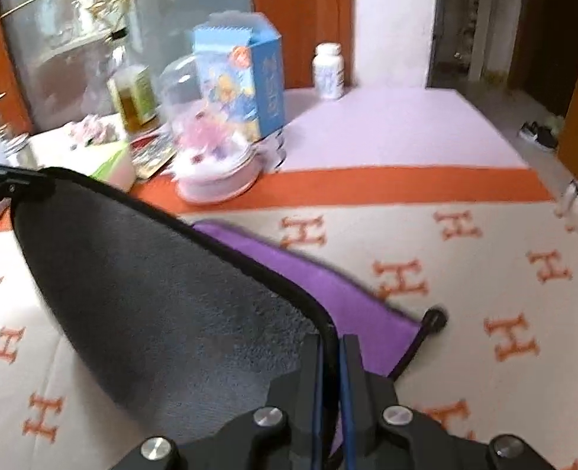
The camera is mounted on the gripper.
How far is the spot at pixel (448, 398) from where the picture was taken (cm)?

about 24.6 cm

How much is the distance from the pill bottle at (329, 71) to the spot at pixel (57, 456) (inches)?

about 26.6 in

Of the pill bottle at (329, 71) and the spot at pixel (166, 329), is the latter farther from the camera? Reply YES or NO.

NO

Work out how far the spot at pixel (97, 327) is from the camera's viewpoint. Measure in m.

about 0.179 m

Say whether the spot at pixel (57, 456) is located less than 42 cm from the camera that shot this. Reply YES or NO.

YES

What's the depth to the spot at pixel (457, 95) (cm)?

about 65.9 cm

